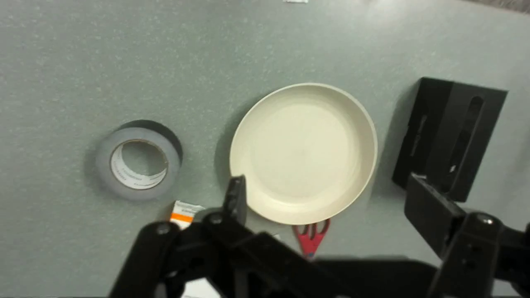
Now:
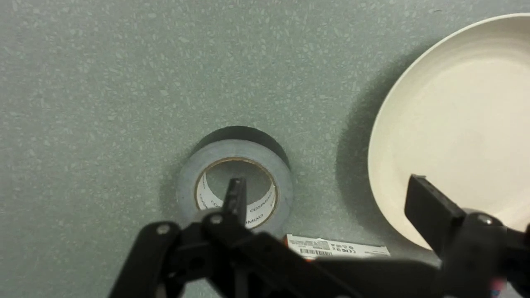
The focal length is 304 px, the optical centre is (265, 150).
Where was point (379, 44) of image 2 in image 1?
[247, 84]
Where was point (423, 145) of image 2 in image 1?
[269, 151]
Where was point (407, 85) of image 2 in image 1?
[259, 112]
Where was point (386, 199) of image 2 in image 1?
hidden
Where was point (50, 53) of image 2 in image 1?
[15, 47]
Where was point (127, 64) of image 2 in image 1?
[74, 65]
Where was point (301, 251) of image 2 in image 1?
[182, 210]
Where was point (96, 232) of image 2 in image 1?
[26, 182]
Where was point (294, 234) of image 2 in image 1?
[181, 200]
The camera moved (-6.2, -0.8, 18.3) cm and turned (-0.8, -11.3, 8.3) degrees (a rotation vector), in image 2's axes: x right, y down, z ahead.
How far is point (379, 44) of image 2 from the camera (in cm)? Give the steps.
In image 1: (247, 84)
Lens distortion: small
Corrected for the turn = (247, 84) rotated by (0.8, 11.3, -8.3) degrees = (297, 78)
Parallax in x = 297 − 379 = -82 px
Pixels from centre = 297 − 265 = 32 px
Depth = (focal length × move right − pixels from centre × move ahead) ÷ parallax = (304 × (-6.2) − 32 × 18.3) ÷ (-82) = (-1884.8 − 585.6) ÷ (-82) = -2470.4 ÷ (-82) = 30.1 cm
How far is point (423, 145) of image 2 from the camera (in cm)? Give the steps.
In image 1: (269, 151)
Lens distortion: small
Corrected for the turn = (269, 151) rotated by (0.8, 11.3, -8.3) degrees = (329, 142)
Parallax in x = 329 − 423 = -94 px
Pixels from centre = 329 − 265 = 64 px
Depth = (focal length × move right − pixels from centre × move ahead) ÷ parallax = (304 × (-6.2) − 64 × 18.3) ÷ (-94) = (-1884.8 − 1171.2) ÷ (-94) = -3056 ÷ (-94) = 32.5 cm
